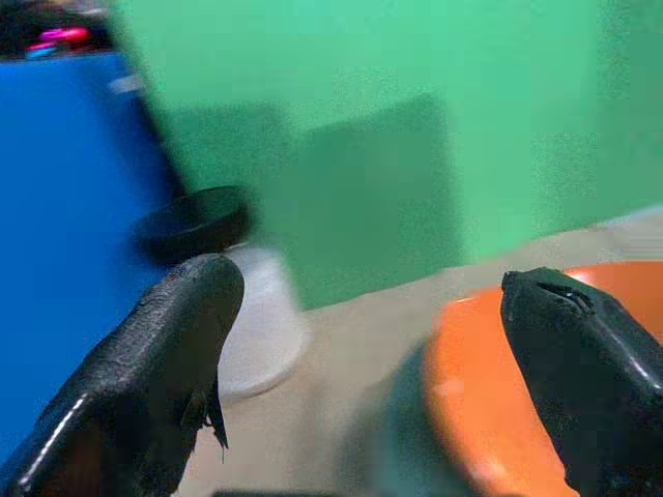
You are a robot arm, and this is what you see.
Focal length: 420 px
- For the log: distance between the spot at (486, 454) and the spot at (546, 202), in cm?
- roughly 31.8 centimeters
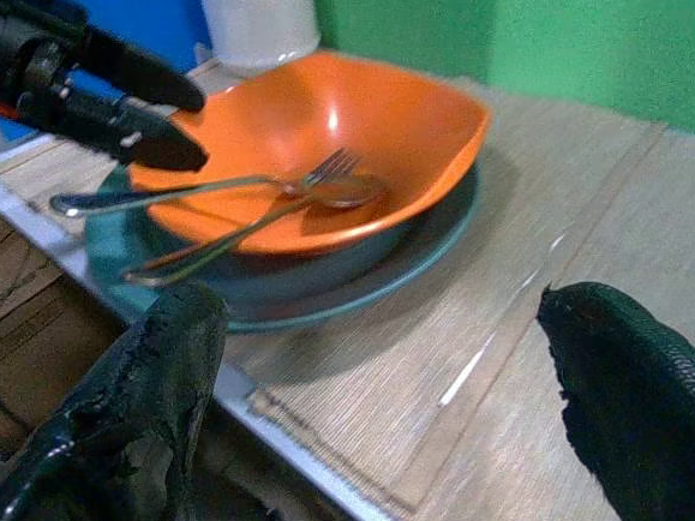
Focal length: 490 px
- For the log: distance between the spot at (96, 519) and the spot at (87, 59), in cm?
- roughly 25.7 centimeters
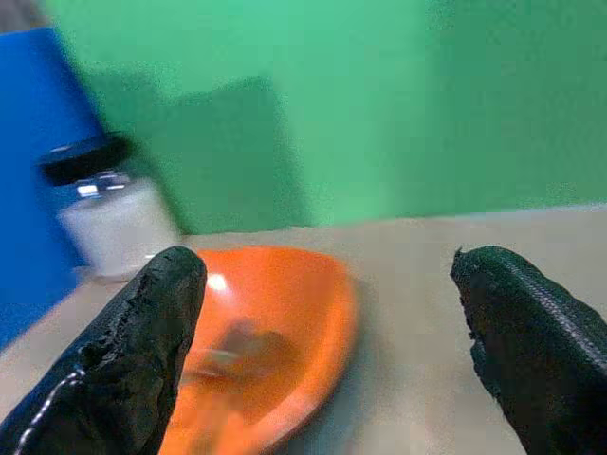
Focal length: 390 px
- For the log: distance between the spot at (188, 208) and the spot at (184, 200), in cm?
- roughly 1.1 centimeters
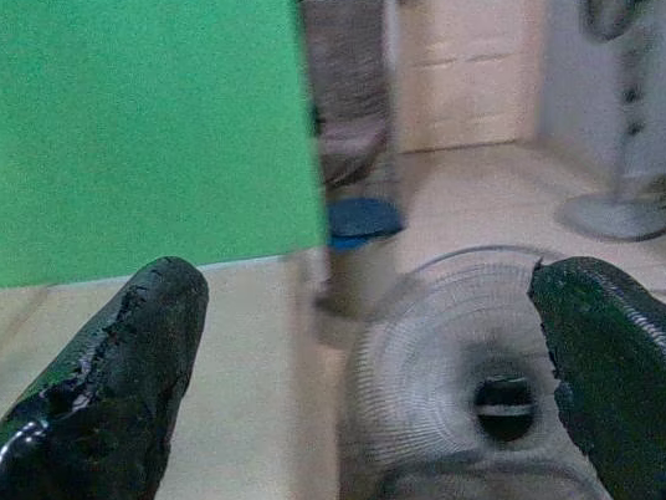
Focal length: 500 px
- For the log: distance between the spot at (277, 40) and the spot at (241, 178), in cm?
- roughly 11.3 centimeters
